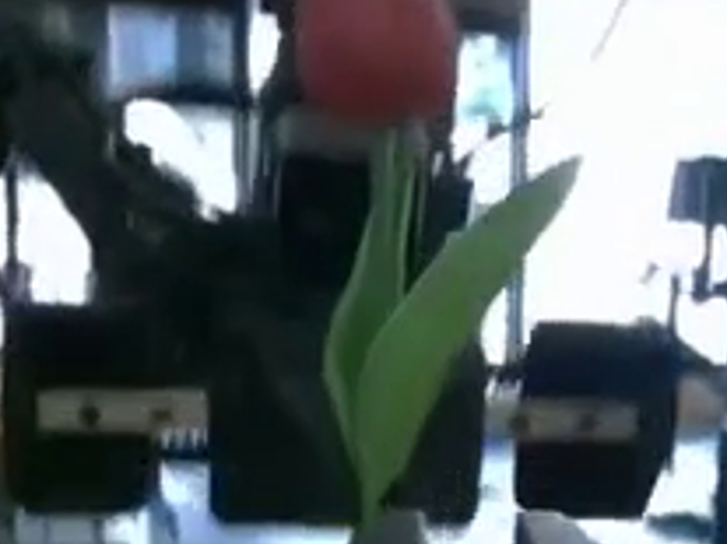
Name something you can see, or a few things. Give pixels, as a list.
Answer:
- held tulip [374,15]

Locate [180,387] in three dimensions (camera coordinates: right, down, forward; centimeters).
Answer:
(-5.1, 3.3, 31.9)

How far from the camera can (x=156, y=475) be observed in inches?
12.72

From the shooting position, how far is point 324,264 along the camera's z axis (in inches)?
13.59

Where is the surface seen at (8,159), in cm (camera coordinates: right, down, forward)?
(-19.2, -6.0, 63.0)

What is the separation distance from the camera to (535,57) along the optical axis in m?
5.038

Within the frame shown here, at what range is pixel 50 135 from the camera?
0.523 m

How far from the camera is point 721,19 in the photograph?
5069 millimetres

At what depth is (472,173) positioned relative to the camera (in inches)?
12.89

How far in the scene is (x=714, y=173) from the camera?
410.7 cm

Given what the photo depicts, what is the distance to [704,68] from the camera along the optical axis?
200.13 inches
